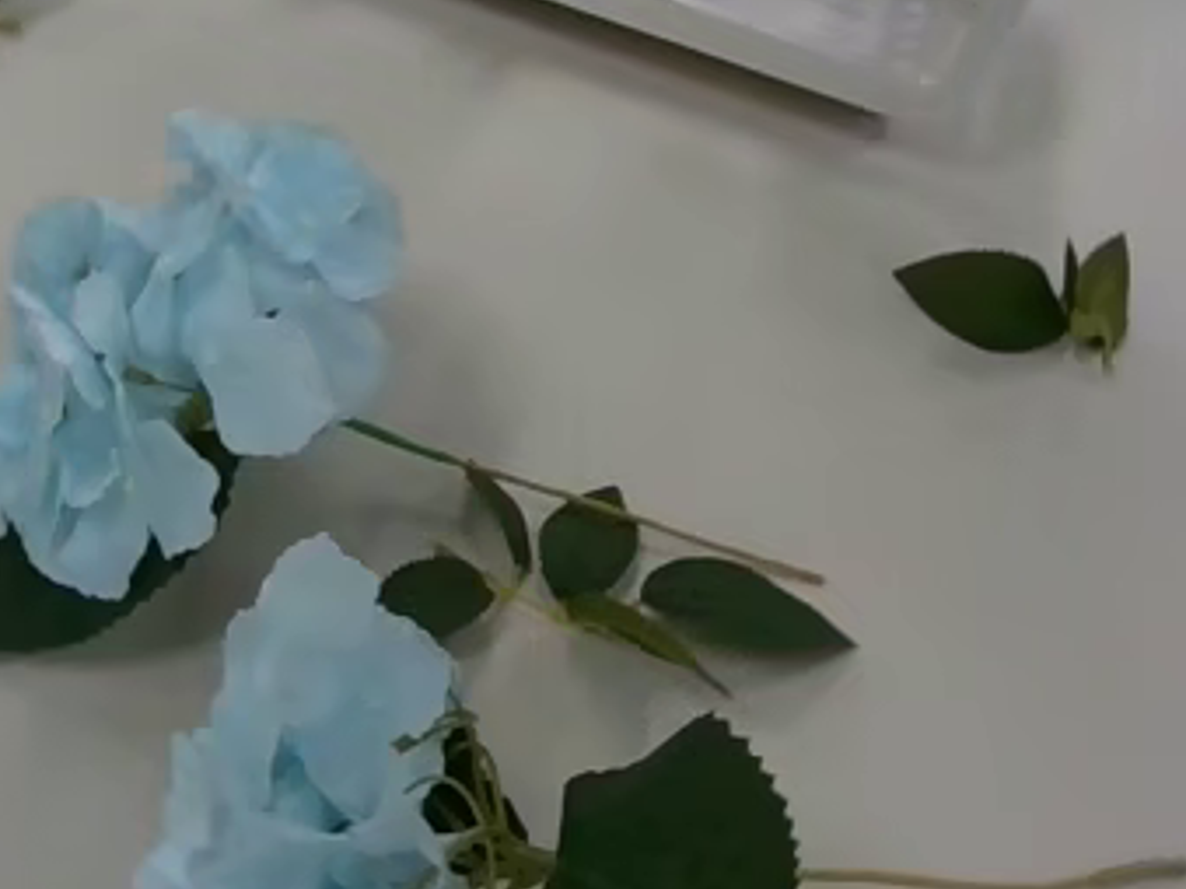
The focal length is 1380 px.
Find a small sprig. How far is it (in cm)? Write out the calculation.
Location: (988, 302)
Endpoints: (914, 301), (1128, 301)
Apparent size = 1128 - 914 = 214 px
Physical size ≈ 9.6 cm
Depth = focal length · physical size / apparent size = 1380 · 9.6 / 214 = 61.9 cm
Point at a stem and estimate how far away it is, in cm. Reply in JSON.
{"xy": [788, 572], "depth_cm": 47.7}
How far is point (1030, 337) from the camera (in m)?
0.589
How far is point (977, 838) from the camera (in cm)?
41.7
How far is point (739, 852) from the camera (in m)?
0.260
